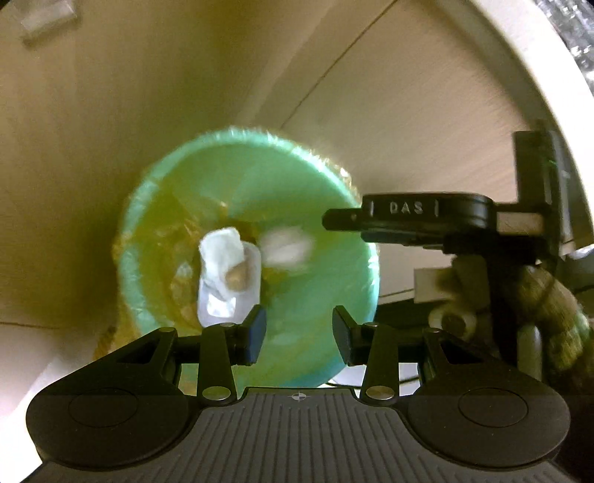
Compute the depth of the point at (300,63) in camera coordinates. (Unit: millimetres)
284 millimetres.
what is distance of the point at (372,392) to the camera
(Unit: millimetres)
I'd estimate 61 millimetres.
Less than 100 millimetres from the camera: is that where the point at (439,382) is?
yes
Camera distance of the point at (448,390) (millimetres)?
It's about 55 millimetres away.
Who is nearer to the camera, the point at (270,110) or the point at (410,128)?
The point at (410,128), by the look of it.
